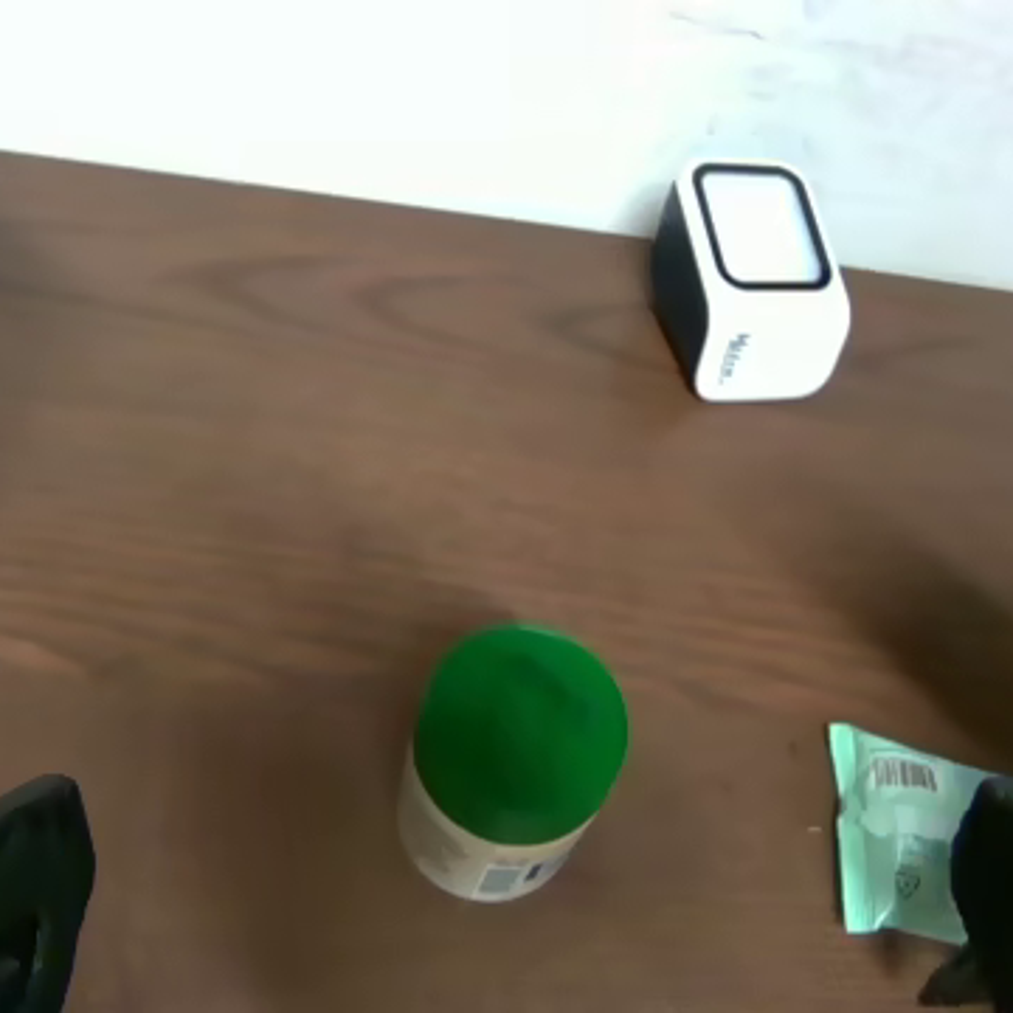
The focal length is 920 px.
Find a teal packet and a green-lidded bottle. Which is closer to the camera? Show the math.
Teal packet: at (896, 828), depth ≈ 34.3 cm
Green-lidded bottle: at (516, 747), depth ≈ 27.4 cm
Depths: 27.4 < 34.3
Closer to the camera: green-lidded bottle
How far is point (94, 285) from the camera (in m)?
0.48
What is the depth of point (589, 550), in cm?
43.1
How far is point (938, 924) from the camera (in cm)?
33.4
